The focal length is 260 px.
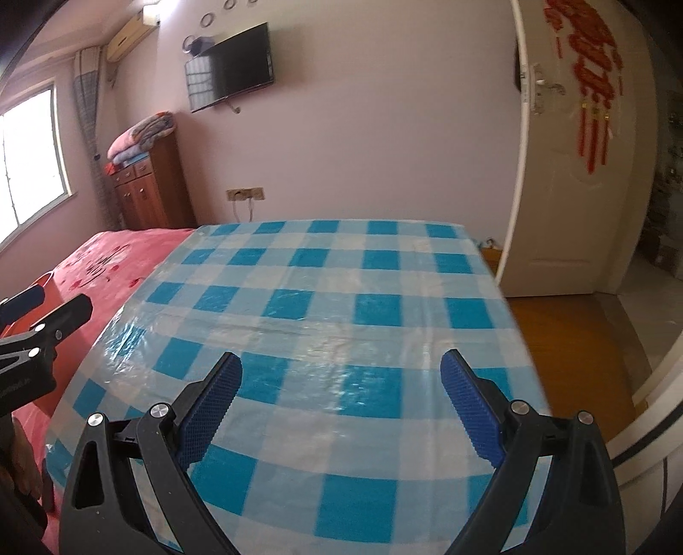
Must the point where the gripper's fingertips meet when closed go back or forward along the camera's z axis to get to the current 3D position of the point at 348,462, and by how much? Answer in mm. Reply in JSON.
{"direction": "forward", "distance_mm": 44}

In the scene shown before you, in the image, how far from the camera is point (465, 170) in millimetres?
1212

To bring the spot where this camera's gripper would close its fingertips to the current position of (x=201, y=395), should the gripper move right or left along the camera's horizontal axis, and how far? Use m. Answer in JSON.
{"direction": "left", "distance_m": 0.051}

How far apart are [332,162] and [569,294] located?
1608 mm

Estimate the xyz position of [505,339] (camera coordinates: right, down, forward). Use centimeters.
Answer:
(18.6, 6.5, 25.8)

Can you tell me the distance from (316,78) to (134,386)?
154.7 cm

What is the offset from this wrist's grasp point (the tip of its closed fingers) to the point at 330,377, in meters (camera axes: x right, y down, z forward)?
(-0.014, 0.055, 0.112)

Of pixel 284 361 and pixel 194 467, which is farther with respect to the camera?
pixel 284 361

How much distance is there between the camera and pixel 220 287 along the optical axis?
366 millimetres

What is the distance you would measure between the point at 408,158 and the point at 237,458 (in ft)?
4.742

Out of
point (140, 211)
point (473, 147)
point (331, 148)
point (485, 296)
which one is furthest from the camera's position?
point (140, 211)

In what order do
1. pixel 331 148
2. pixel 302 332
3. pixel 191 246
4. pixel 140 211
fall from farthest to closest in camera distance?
pixel 140 211 > pixel 331 148 > pixel 191 246 > pixel 302 332

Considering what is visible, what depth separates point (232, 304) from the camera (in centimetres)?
33.4

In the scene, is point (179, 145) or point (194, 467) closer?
point (194, 467)

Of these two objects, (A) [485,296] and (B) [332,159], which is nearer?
(A) [485,296]

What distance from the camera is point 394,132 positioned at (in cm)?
121.6

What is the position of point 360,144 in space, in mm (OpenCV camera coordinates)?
(91, -764, 1312)

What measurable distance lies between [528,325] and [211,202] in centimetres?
230.1

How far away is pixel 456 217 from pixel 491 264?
0.351 metres

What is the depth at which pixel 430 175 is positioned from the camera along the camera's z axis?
1.300 m

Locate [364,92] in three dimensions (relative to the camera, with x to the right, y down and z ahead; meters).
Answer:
(0.107, -1.000, 1.118)

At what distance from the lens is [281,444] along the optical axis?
0.612 feet

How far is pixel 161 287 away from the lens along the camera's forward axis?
37.2 centimetres

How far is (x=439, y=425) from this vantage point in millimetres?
192

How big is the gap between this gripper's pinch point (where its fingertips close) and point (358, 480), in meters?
0.120

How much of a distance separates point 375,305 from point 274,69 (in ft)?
5.203

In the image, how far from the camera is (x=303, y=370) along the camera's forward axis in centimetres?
25.0
